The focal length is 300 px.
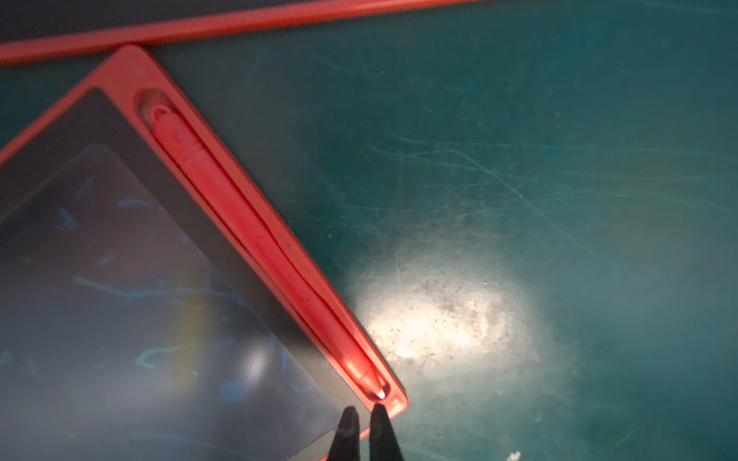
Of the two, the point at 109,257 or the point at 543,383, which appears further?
the point at 543,383

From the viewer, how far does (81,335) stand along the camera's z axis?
3.75 inches

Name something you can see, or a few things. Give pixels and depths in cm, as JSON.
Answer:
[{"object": "tablet", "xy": [77, 284], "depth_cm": 9.1}]

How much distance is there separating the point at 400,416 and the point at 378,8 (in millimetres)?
135

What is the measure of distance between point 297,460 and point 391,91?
13.4 centimetres

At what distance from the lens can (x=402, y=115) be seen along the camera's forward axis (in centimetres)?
9.4

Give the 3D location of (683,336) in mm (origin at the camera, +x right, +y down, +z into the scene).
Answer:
(136, 43, 131)

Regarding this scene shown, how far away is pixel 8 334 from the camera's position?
9.2cm

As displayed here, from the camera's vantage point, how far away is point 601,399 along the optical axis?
0.443 feet

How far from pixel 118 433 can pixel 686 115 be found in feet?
0.736

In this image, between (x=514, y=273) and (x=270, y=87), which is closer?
(x=270, y=87)

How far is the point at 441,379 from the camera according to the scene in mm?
121

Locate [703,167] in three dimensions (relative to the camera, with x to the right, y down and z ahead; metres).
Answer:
(0.120, -0.021, 0.111)

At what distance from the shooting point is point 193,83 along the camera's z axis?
0.084m

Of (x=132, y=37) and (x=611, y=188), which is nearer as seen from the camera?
(x=132, y=37)

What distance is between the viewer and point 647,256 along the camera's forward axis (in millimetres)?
118

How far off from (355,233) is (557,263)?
0.253ft

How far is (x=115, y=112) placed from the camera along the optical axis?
0.082 metres
